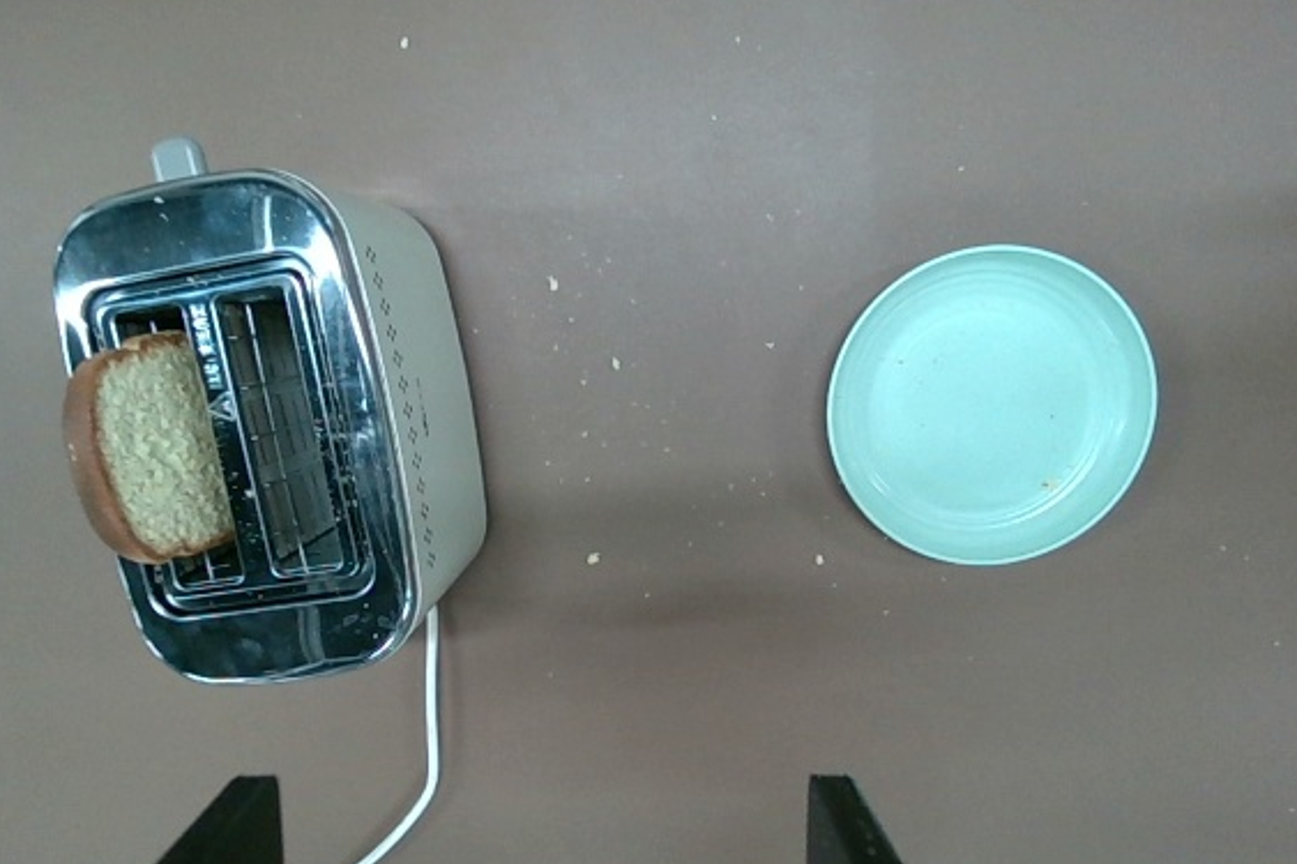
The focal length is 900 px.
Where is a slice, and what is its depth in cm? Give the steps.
Location: (148, 448)
Endpoints: (119, 349), (167, 560)
Size in the image = sqrt((167 - 119)^2 + (560 - 349)^2) = 216 px
True size ≈ 9.9 cm
Distance = focal length * true size / size in the image = 900 * 9.9 / 216 = 41.2 cm
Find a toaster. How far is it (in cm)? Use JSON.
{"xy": [270, 425], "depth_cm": 44.5}
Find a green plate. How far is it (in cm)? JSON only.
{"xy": [991, 404], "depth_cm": 56.4}
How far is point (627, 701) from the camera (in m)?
0.626
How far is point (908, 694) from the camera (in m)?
0.608
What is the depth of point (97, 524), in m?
0.394
